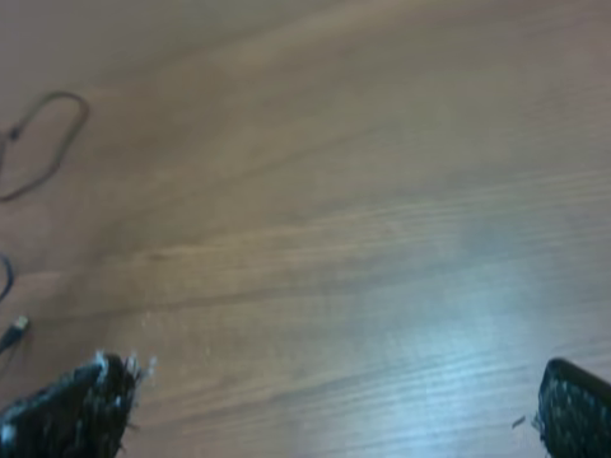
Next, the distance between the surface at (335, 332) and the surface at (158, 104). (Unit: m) 0.490 m
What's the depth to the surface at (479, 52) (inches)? 19.0 in
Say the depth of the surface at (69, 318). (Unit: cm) 54.5 cm
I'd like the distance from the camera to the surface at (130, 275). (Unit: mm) 538 mm
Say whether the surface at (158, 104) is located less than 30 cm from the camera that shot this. Nope
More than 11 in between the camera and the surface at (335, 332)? Yep
